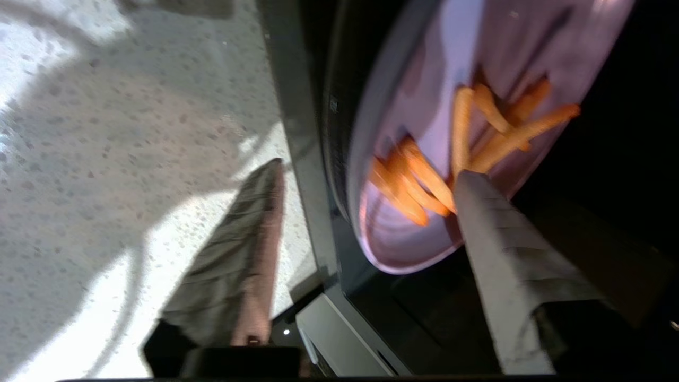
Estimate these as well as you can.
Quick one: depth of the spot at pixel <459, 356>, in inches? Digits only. 8.9
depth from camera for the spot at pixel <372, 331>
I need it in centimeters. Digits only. 24.5
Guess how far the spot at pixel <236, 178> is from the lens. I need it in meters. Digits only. 0.207
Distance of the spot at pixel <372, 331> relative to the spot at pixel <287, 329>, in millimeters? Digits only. 114
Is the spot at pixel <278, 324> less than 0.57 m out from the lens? yes
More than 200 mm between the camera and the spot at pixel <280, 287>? yes
